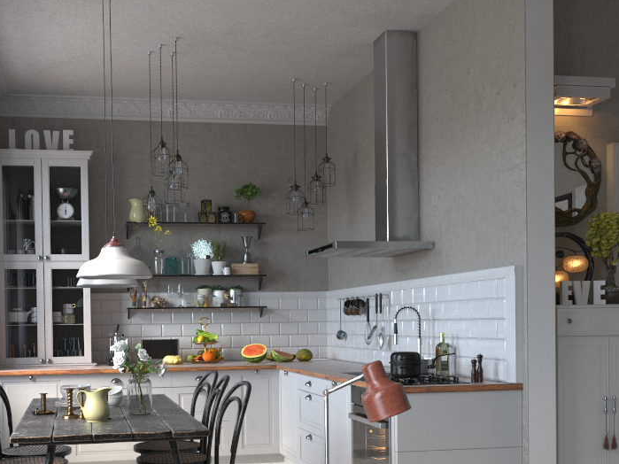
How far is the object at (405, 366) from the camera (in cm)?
454.8
